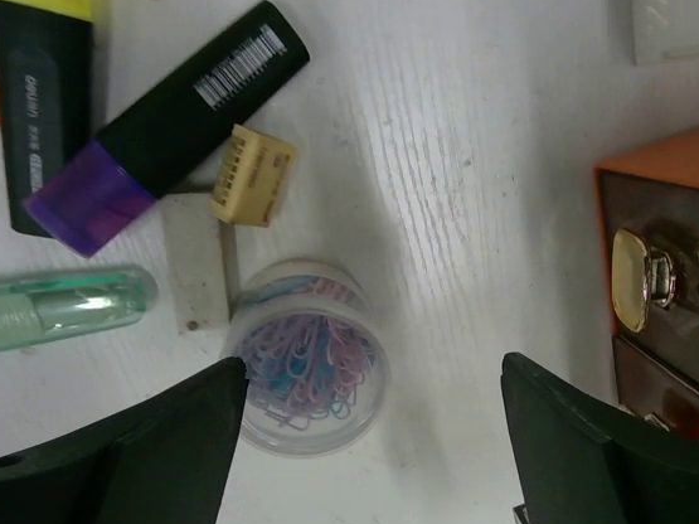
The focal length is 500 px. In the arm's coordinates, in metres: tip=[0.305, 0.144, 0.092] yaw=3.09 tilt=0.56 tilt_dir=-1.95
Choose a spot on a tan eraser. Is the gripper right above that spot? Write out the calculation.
Tan eraser: pixel (253, 175)
Going straight down, the gripper lands at: (361, 334)
Offset right in the image ~ -0.033 m
Offset up in the image ~ 0.052 m
Image right, in the arm's axes = (cos(yaw), sin(yaw)) = (cos(3.09), sin(3.09)) = (-0.999, 0.052)
Image up, in the arm's axes = (-sin(yaw), cos(yaw)) = (-0.052, -0.999)
Move = offset right * image right + offset up * image up = -0.033 * (-0.999, 0.052) + 0.052 * (-0.052, -0.999) = (0.030, -0.054) m
Goal = tip + move = (0.305, 0.144) + (0.030, -0.054) = (0.335, 0.090) m
Length of the move = sqrt(0.030**2 + (-0.054)**2) = 0.062 m
Lined up (within 0.02 m)? 0.062 >= 0.02, so no
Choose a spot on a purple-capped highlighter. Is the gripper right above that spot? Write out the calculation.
Purple-capped highlighter: pixel (161, 135)
Going straight down, the gripper lands at: (361, 334)
Offset right in the image ~ -0.060 m
Offset up in the image ~ 0.066 m
Image right, in the arm's axes = (cos(yaw), sin(yaw)) = (cos(3.09), sin(3.09)) = (-0.999, 0.052)
Image up, in the arm's axes = (-sin(yaw), cos(yaw)) = (-0.052, -0.999)
Move = offset right * image right + offset up * image up = -0.060 * (-0.999, 0.052) + 0.066 * (-0.052, -0.999) = (0.057, -0.069) m
Goal = tip + move = (0.305, 0.144) + (0.057, -0.069) = (0.362, 0.075) m
Length of the move = sqrt(0.057**2 + (-0.069)**2) = 0.089 m
Lined up (within 0.02 m)? 0.089 >= 0.02, so no
